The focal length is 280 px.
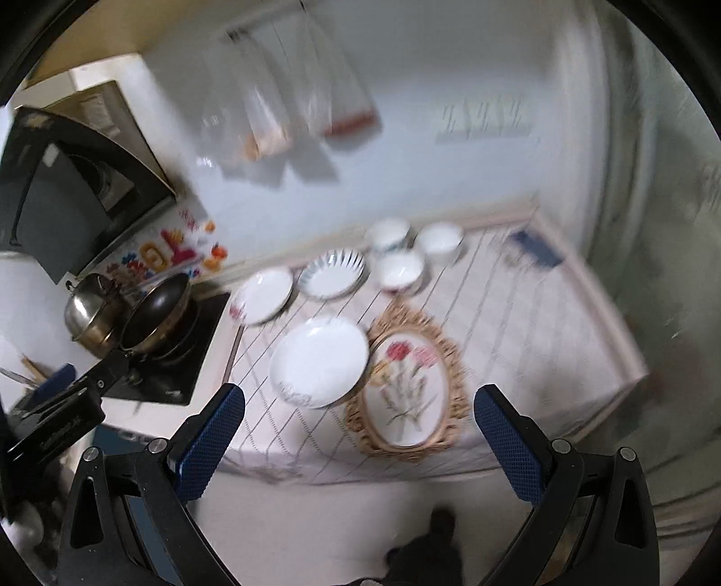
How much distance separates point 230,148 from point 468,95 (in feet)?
1.817

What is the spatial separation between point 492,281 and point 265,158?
2.012 feet

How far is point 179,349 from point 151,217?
38.9 centimetres

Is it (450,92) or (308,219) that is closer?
(450,92)

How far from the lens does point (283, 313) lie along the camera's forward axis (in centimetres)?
69.7

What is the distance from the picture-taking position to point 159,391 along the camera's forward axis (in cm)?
63.2

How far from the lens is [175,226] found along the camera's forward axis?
720 mm

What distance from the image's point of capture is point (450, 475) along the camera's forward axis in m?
0.569

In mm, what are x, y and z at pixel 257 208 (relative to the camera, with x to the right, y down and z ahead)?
(-287, -271, 704)

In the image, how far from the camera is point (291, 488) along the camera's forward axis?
108.6 cm

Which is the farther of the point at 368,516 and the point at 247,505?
the point at 247,505

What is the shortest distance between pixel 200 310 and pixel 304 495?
0.924 meters

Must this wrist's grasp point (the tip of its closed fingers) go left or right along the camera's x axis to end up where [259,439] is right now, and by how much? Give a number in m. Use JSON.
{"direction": "left", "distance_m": 0.199}

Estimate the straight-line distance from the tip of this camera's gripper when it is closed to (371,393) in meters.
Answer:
0.378

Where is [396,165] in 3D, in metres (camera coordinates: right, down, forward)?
(0.088, -0.346, 0.621)

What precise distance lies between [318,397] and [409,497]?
80.8 cm

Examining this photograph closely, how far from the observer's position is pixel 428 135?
0.553 metres

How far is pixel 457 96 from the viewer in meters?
0.471

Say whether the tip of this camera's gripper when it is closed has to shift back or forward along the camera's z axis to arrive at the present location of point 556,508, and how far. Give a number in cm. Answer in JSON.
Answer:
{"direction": "back", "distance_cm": 8.7}

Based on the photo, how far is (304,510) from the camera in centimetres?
100.2

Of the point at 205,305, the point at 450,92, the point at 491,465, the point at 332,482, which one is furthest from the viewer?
the point at 205,305

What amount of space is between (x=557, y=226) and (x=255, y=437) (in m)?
0.928

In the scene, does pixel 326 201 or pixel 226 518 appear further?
pixel 226 518

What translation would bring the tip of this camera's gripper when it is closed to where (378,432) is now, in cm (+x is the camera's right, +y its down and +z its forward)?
(2.8, 17.4, 30.5)

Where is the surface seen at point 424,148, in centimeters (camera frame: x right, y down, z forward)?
(15.3, -37.9, 58.1)

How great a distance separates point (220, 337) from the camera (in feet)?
2.327

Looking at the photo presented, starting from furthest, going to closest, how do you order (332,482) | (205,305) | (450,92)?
1. (205,305)
2. (332,482)
3. (450,92)
